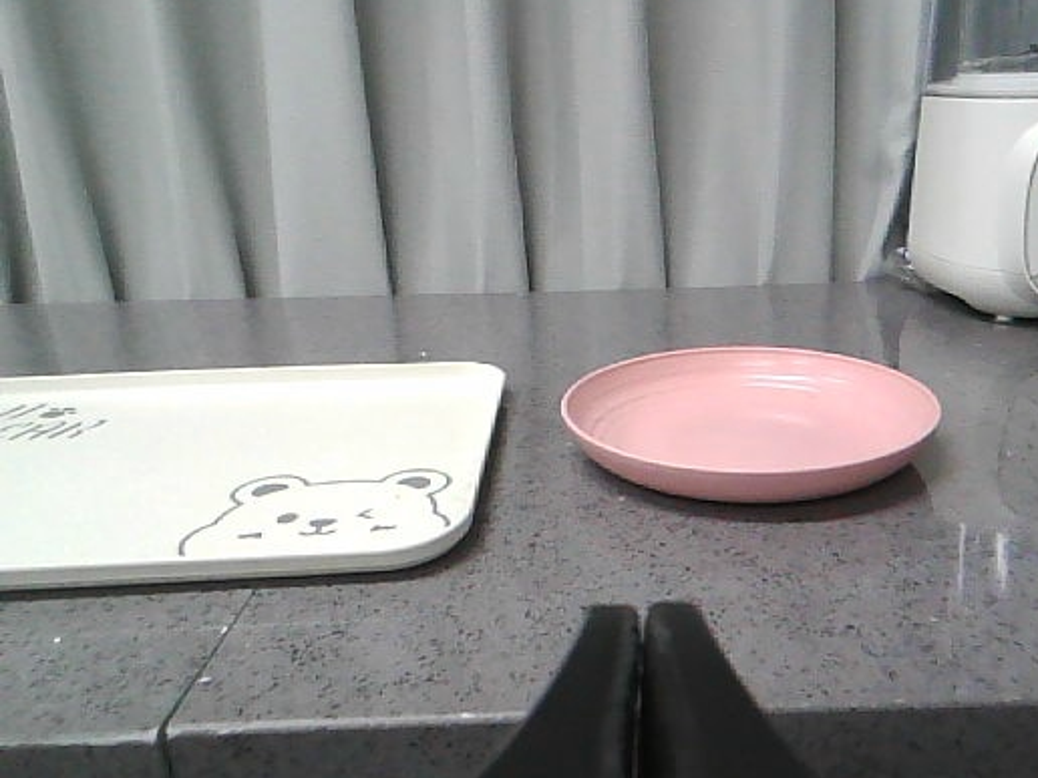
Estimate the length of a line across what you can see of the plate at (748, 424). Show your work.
Real span: about 18.9 cm
Opposite edges: (568, 424), (936, 424)
Apparent span = 936 - 568 = 368 px
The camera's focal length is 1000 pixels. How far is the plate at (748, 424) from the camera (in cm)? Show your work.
Depth = focal length * real span / apparent span = 1000 * 18.9 / 368 = 51.4 cm
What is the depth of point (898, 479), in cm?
49.7
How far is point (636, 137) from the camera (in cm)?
87.6
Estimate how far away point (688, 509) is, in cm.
46.6
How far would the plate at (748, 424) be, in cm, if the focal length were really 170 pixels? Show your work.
Depth = focal length * real span / apparent span = 170 * 18.9 / 368 = 8.7 cm
